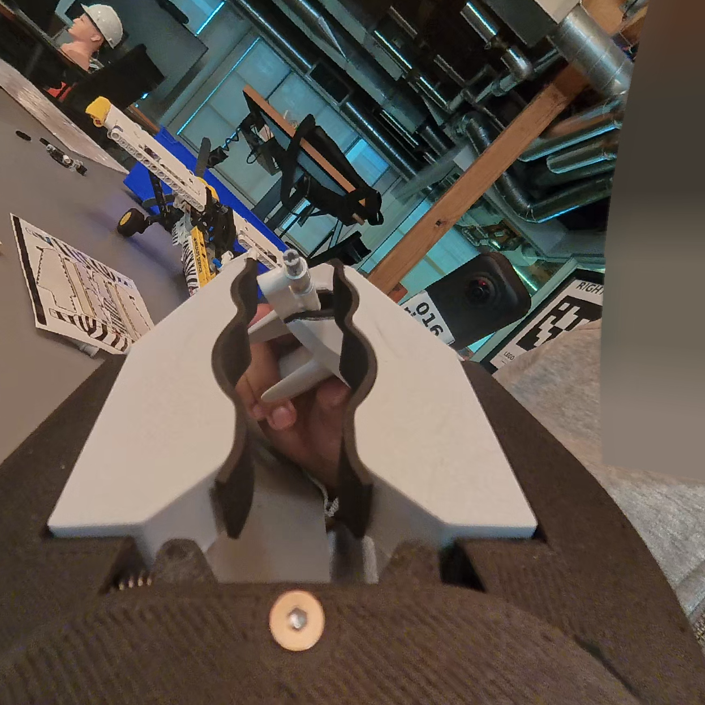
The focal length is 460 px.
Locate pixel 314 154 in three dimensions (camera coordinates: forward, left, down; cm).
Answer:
(180.6, 16.8, -82.7)

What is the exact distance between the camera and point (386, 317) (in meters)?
0.108

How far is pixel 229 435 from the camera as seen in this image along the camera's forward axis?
0.251ft

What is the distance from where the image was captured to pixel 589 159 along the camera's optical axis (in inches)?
116.20

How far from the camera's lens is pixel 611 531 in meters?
0.070

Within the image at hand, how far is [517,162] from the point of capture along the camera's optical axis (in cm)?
415.5

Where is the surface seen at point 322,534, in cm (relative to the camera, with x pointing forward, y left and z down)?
(29.7, 2.2, 11.1)

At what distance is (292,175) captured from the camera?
184.8 centimetres

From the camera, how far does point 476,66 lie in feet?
13.232

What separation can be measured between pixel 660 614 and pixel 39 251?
0.339 meters

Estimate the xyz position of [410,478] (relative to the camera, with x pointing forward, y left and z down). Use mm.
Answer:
(73, -8, 19)

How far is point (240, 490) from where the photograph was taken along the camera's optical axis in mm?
72

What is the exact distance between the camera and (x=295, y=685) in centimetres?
4.8
